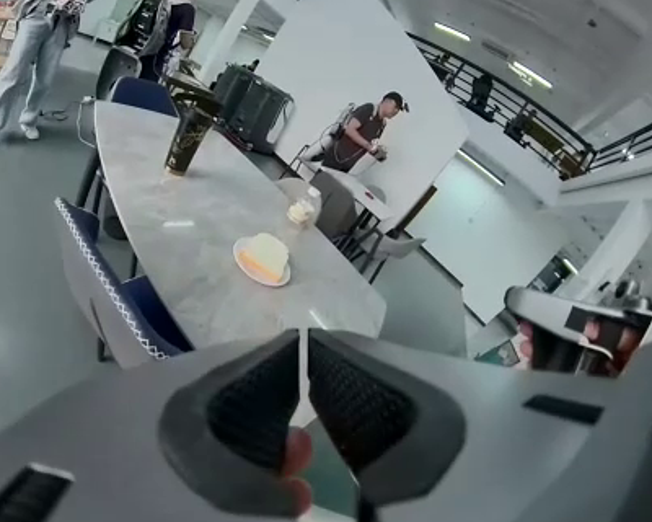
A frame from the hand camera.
distance from camera to the small pale cup at pixel <302, 212>: 78 centimetres
the tall dark cup at pixel <186, 137> depth: 51 centimetres
lens-to-surface at <509, 119> distance: 345 centimetres
